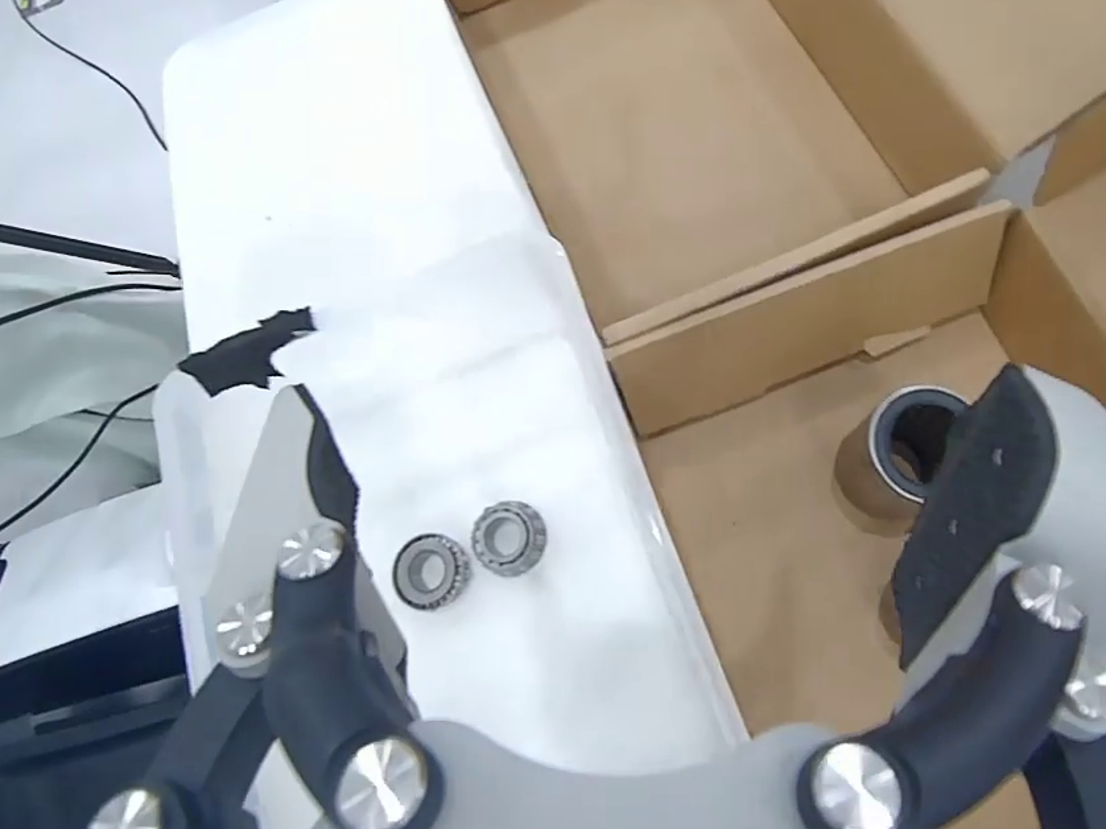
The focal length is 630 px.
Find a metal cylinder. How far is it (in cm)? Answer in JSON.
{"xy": [888, 462], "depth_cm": 25.5}
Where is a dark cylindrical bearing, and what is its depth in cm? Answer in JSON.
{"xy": [432, 569], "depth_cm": 33.3}
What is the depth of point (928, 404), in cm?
26.3
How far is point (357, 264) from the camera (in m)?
0.402
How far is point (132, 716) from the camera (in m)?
0.596
